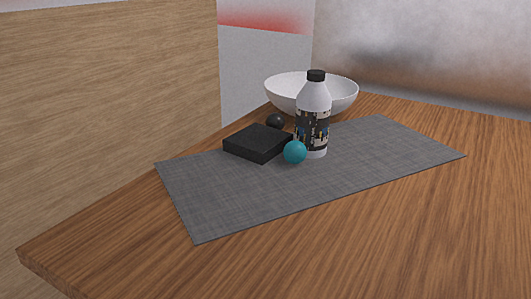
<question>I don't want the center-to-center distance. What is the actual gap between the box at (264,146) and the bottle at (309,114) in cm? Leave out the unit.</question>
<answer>0.6</answer>
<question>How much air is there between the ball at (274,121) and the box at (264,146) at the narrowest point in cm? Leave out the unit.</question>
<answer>1.4</answer>
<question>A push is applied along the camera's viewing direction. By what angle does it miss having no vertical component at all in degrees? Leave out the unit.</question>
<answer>28</answer>
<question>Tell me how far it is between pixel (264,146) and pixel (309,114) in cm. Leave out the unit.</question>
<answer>9.4</answer>
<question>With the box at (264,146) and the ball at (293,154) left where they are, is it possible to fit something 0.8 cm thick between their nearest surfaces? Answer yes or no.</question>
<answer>yes</answer>
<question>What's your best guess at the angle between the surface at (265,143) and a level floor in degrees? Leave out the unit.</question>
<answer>0</answer>
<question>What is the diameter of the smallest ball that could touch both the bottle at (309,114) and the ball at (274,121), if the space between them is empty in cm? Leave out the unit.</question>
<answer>5.5</answer>
